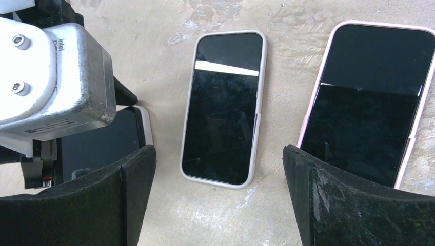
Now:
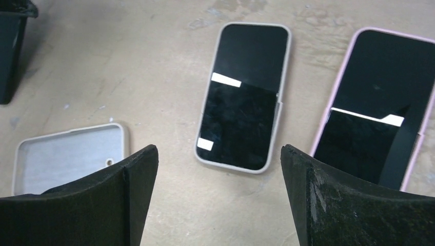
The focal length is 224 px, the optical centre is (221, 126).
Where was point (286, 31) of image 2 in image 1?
[260, 36]
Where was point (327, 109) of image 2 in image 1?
[307, 116]
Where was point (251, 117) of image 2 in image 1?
[230, 131]
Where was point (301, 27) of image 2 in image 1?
[278, 29]
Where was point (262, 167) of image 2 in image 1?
[245, 180]
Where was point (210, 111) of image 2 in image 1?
[192, 127]
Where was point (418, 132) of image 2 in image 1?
[408, 136]
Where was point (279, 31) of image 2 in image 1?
[253, 37]
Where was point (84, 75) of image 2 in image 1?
hidden
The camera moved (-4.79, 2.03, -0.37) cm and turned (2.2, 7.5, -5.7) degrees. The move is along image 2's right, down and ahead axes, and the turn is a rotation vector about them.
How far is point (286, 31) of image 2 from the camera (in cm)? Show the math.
Match in image 1: (260, 36)
Lens distortion: small
With the camera's turn undone = (260, 36) rotated by (-2.2, -7.5, 5.7) degrees = (238, 50)
Parallax in x = 238 - 286 = -48 px
Pixels from centre = 238 - 221 = 17 px
Depth = (focal length · move right - pixels from centre · move ahead) / parallax = (224 · (-4.79) - 17 · (-0.37)) / (-48) = (-1072.96 - (-6.29)) / (-48) = -1066.67 / (-48) = 22.2 cm
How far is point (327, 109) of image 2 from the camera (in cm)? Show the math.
Match in image 1: (307, 116)
Lens distortion: small
With the camera's turn undone = (307, 116) rotated by (-2.2, -7.5, 5.7) degrees = (275, 132)
Parallax in x = 275 - 327 = -52 px
Pixels from centre = 275 - 221 = 54 px
Depth = (focal length · move right - pixels from centre · move ahead) / parallax = (224 · (-4.79) - 54 · (-0.37)) / (-52) = (-1072.96 - (-19.98)) / (-52) = -1052.98 / (-52) = 20.2 cm
